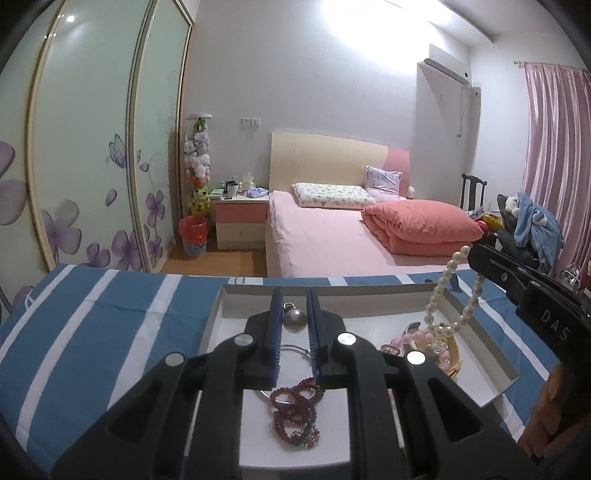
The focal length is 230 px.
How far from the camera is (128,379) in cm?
14.7

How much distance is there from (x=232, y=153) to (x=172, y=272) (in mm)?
1175

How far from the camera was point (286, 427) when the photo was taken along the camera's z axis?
0.450ft

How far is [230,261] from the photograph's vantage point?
1.767 meters

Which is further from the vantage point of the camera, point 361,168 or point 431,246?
point 361,168

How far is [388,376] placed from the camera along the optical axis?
63mm

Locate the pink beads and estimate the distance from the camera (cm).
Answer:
[417, 338], 19.4 cm

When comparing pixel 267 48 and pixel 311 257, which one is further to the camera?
pixel 267 48

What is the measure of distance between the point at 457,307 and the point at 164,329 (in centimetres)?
39.0

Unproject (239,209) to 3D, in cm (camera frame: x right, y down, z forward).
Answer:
(-45.7, -25.4, 181.6)

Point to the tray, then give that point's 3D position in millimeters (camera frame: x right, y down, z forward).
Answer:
(477, 332), at (238, 120, 206)

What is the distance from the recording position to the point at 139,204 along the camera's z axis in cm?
120.9

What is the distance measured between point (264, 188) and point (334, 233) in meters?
1.027

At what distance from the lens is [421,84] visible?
1.840 meters

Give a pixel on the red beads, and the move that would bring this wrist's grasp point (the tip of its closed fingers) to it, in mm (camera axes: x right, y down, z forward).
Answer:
(296,414), offset (1, 109, 18)

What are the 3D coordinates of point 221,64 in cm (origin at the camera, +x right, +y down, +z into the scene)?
(-68.7, -164.4, 155.5)

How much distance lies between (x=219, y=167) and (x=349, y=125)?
1310 mm

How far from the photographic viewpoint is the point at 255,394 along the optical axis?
168 mm

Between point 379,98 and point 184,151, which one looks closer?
point 184,151

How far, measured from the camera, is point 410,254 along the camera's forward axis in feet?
3.730
